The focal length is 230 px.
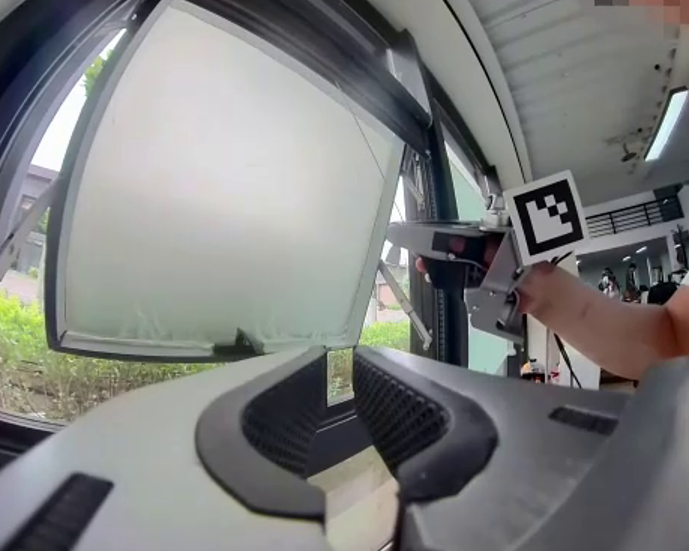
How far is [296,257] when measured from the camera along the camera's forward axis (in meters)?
0.587

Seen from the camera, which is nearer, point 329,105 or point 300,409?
point 300,409

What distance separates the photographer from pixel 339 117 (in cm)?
55.4

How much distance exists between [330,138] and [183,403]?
2.139 ft

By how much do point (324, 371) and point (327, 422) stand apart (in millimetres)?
247

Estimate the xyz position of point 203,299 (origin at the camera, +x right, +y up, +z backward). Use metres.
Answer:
(-0.308, -0.061, -0.455)

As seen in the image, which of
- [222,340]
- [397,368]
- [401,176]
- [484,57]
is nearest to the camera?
[397,368]

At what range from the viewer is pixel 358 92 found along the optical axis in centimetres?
50.6

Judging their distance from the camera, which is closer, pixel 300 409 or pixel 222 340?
pixel 300 409

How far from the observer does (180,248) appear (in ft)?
1.306

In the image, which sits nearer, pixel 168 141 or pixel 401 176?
pixel 168 141

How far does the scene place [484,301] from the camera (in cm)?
20.8

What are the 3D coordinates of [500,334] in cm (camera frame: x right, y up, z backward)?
(15.8, -6.4, -20.8)

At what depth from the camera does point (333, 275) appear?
2.259 feet

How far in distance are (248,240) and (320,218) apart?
0.208 m

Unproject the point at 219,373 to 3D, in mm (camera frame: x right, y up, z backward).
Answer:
(-44, -36, -74)

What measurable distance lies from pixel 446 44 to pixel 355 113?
37.02 inches

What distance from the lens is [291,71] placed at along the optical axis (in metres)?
0.422

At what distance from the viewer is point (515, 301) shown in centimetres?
20.1

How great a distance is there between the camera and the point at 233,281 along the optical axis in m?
0.490

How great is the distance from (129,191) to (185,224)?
12.7 cm

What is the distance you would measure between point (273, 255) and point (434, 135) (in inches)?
25.51

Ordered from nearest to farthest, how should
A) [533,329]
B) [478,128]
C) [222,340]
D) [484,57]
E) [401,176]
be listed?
1. [222,340]
2. [401,176]
3. [484,57]
4. [478,128]
5. [533,329]
